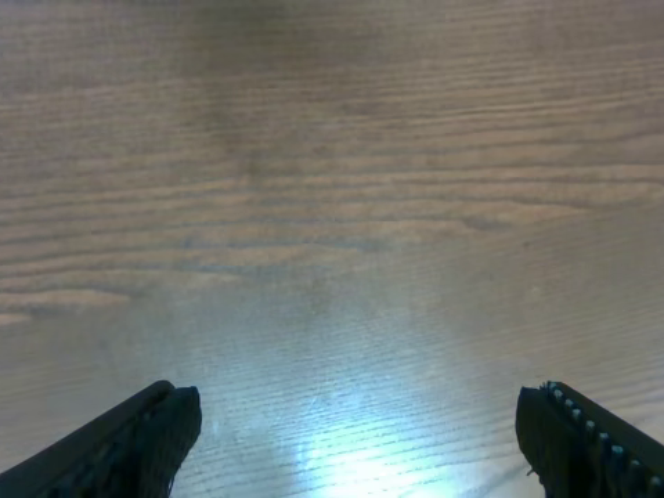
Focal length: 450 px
**i need the depth for the point at <382, 98>
Use m. Tell me briefly.**
Roughly 0.326 m from the viewpoint.

**Measure the straight-line distance from the point at <381, 76> to the point at <343, 404>. Use m. Tell me briefly.**
Best guess: 0.240 m.

**Determine the distance from the point at <501, 292> to the point at <545, 346>. Use m. Tell me briefly.**
Somewhere around 0.058 m.

**Give me the range from the camera to the point at <501, 292>. Use m. Tell me briefly.**
Close to 0.339 m.

**I'd like to know the distance between the point at <382, 98> and the point at <325, 323>. Use m. Tell me briefly.**
Around 0.168 m, point to point.

**At what distance from the camera does the point at <343, 404> appear (m)? Tell me briefly.**
It's 0.326 m away.

